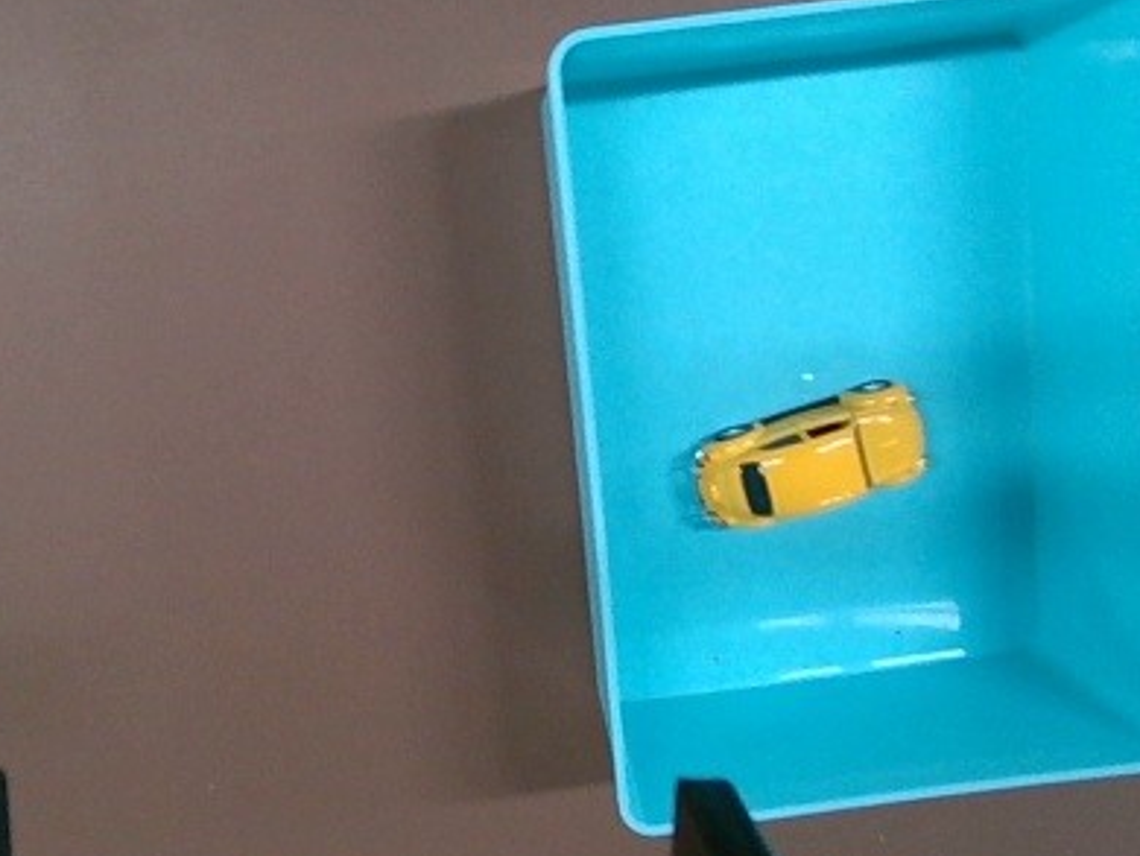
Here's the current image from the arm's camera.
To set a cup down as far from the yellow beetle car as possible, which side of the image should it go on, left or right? Left
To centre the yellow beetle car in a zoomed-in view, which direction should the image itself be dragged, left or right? Left
